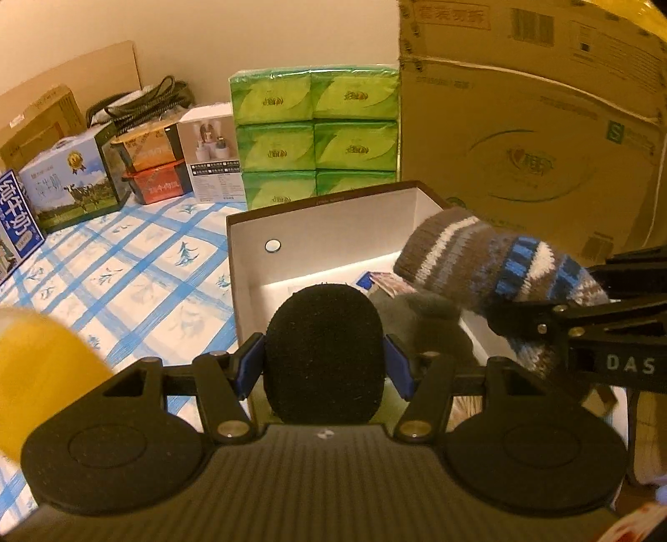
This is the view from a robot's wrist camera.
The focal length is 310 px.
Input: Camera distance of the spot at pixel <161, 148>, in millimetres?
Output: 557 mm
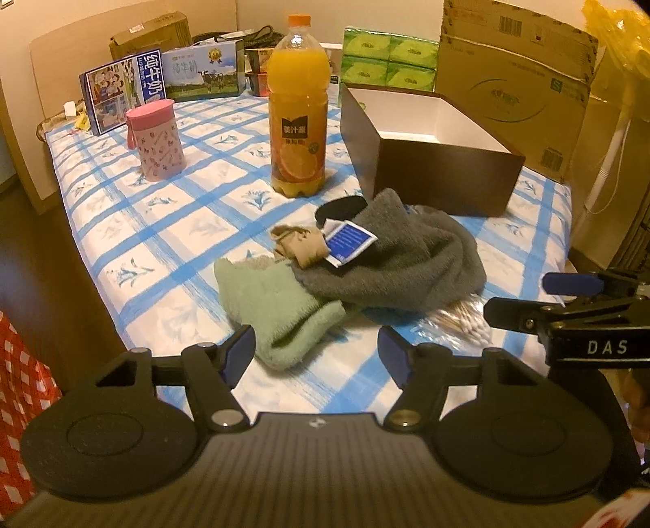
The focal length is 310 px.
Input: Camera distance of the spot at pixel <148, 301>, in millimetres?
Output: 304 mm
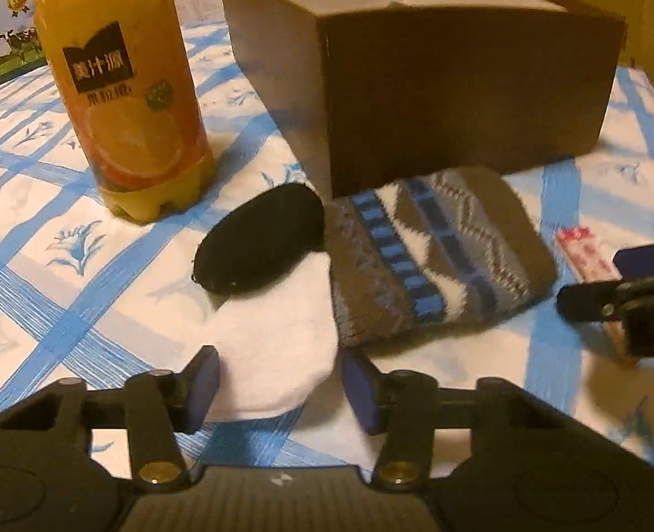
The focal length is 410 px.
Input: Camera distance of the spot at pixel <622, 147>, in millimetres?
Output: 290 mm
